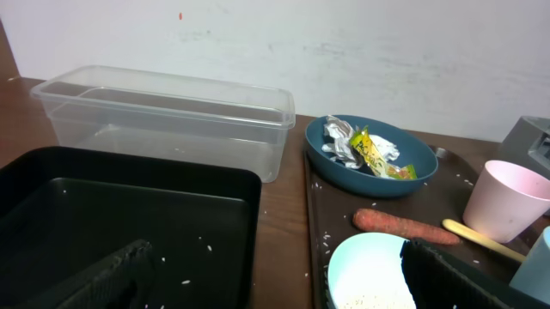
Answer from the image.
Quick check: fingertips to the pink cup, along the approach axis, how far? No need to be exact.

approx. 18cm

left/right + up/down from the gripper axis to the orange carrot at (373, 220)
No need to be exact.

11cm right; 14cm down

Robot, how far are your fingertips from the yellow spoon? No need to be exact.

approx. 34cm

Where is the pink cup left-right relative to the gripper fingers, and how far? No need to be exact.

26cm right

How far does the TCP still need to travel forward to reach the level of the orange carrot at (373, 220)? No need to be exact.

approx. 18cm

